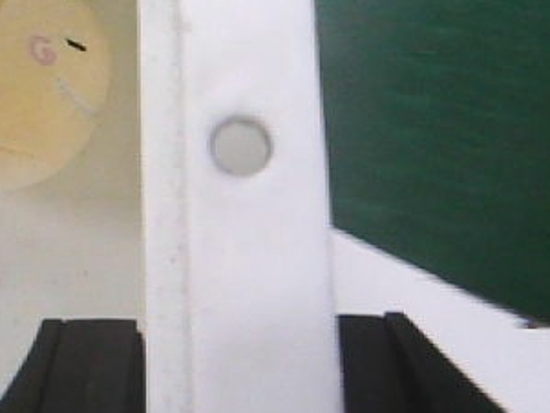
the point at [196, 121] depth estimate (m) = 0.097
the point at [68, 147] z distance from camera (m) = 0.286
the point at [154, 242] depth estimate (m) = 0.099
